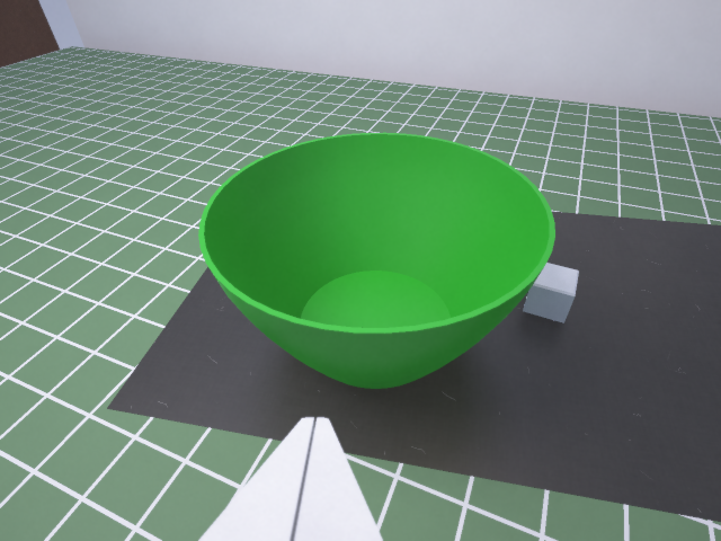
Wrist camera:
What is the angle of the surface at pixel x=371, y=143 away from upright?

Around 10 degrees.

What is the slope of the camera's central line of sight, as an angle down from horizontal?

Around 41 degrees.

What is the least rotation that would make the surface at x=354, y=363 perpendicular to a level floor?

Around 20 degrees.

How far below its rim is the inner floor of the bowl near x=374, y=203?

Around 4.0 inches.

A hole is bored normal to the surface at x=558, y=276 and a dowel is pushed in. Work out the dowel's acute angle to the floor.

Around 90 degrees.

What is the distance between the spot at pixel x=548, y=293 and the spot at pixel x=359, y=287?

Around 5.6 inches.

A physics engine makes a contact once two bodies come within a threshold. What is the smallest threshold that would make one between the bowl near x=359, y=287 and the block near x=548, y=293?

Around 1.5 inches.

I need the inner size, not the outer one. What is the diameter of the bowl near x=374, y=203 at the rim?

Around 7.8 inches.

